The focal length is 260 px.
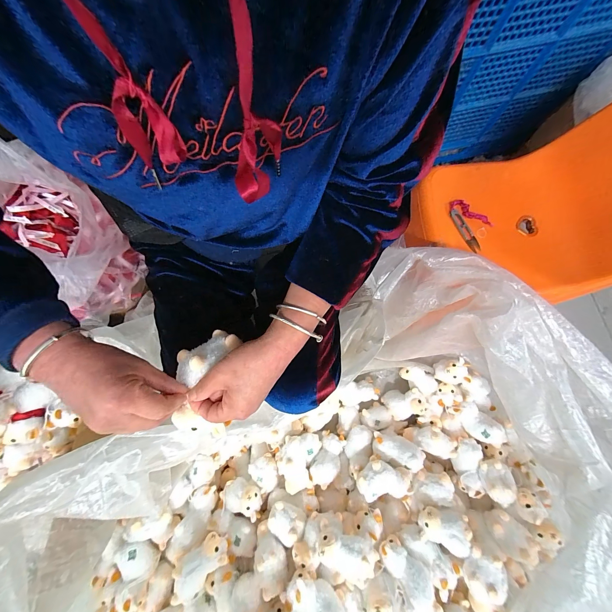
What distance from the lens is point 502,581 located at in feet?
1.601

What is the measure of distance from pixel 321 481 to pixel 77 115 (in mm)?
747

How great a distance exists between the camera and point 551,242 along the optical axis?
1.803 ft

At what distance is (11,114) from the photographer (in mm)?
190

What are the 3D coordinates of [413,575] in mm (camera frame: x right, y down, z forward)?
(211, 531, 513)

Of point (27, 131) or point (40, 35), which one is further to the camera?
point (27, 131)

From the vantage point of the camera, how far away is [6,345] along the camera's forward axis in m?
0.240

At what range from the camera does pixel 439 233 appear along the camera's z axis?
1.780 feet

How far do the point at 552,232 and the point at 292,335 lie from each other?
2.035ft

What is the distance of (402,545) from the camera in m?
0.559

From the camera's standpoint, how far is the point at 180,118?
193 mm

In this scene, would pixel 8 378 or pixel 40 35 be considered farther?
pixel 8 378

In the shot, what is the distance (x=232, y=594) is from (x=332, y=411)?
414 millimetres

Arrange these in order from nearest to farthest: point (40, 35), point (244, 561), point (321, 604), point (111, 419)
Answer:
point (40, 35)
point (111, 419)
point (321, 604)
point (244, 561)

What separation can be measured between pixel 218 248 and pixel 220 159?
193 millimetres

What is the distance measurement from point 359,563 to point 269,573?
184mm

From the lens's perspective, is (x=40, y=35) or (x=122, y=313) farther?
(x=122, y=313)

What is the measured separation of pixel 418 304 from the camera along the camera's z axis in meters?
0.562

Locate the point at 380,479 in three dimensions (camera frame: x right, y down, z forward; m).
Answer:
(0.171, 0.396, 0.596)

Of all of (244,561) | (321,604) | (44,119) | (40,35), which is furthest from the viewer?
(244,561)

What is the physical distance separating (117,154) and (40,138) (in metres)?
0.058

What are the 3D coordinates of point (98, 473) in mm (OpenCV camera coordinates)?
(-372, 300, 467)

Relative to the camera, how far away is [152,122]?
0.623ft
